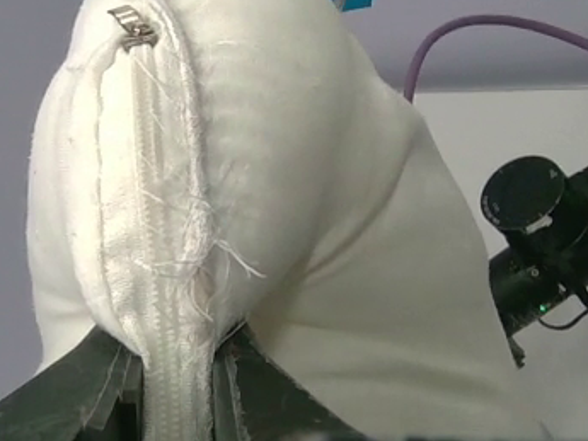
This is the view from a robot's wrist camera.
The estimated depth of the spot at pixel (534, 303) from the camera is 52 centimetres.
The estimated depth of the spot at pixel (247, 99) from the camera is 13 centimetres.
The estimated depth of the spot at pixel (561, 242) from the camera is 48 centimetres.
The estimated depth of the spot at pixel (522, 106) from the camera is 94 centimetres.
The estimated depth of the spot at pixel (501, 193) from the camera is 48 centimetres.
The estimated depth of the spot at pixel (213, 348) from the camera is 11 centimetres.
